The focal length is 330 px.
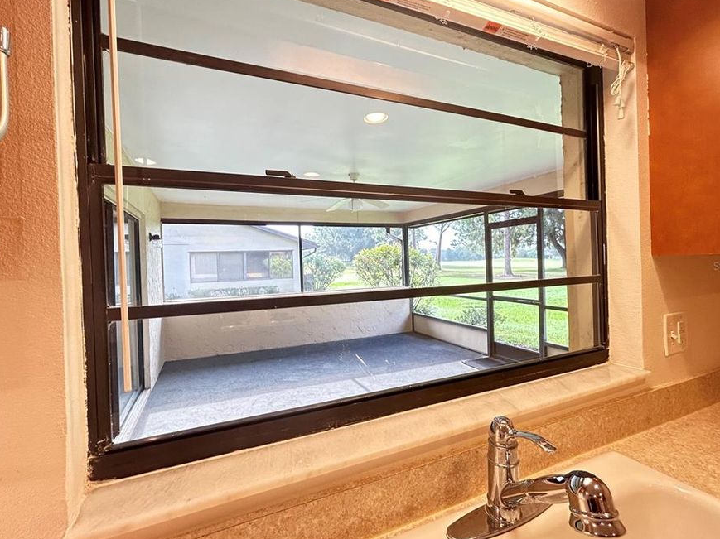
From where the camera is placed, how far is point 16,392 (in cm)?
45

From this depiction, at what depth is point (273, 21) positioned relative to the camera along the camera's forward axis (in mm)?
824

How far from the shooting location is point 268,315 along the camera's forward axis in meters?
1.28

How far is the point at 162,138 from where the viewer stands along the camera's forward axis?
803 millimetres

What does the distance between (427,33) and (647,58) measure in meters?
0.68

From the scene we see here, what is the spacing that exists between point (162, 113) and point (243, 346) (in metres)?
0.99

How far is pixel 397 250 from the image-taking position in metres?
1.40

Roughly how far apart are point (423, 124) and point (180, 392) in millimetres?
1471

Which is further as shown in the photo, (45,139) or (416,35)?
(416,35)

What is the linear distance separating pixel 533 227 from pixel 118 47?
1719 mm

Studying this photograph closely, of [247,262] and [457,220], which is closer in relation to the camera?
[247,262]

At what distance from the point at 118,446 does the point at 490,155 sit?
150 cm

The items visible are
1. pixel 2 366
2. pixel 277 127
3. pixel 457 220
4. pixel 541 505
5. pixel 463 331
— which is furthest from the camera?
pixel 463 331

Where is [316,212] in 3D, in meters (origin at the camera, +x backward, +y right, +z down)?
(-1.21, -0.16, -0.21)

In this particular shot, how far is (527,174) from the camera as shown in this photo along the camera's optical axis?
3.79 ft

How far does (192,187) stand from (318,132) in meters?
0.80

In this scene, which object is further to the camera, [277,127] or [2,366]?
[277,127]

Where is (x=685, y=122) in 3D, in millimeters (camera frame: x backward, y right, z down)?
(-876, 890, -402)

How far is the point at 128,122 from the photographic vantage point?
0.70 metres

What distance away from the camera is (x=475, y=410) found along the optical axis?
0.75m

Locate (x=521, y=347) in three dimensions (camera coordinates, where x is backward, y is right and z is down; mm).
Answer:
(-1718, 854, 409)

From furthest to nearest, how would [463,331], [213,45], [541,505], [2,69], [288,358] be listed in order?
1. [463,331]
2. [288,358]
3. [213,45]
4. [541,505]
5. [2,69]

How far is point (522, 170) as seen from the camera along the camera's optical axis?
1188 mm
